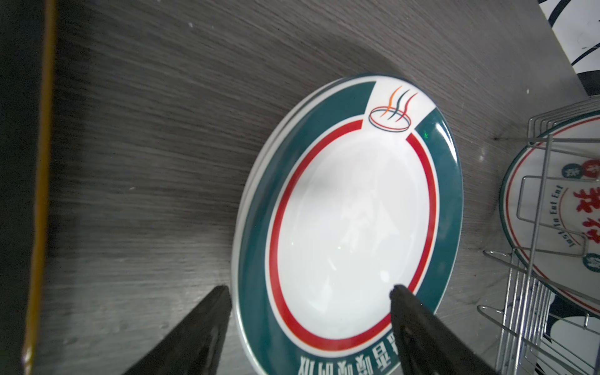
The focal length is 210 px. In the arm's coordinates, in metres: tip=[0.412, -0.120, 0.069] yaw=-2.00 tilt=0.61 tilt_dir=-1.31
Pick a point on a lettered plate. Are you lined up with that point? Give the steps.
Lettered plate: at (351, 211)
Going straight down, the gripper lands at: (277, 265)
Offset right in the image ≈ 0.063 m
Offset up in the image ≈ 0.021 m
Image right, in the arm's axes = (cos(yaw), sin(yaw)) = (cos(-2.00), sin(-2.00)) = (-0.416, -0.909)
Image up, in the arm's axes = (-sin(yaw), cos(yaw)) = (0.909, -0.416)
Move = offset right · image right + offset up · image up = 0.063 · (-0.416, -0.909) + 0.021 · (0.909, -0.416) = (-0.007, -0.066) m
Goal = tip + move = (0.412, -0.120) + (-0.007, -0.066) = (0.405, -0.186) m
Distance to move = √((-0.007)² + (-0.066)²) = 0.066 m
Lined up (within 0.02 m)? 0.066 ≥ 0.02, so no
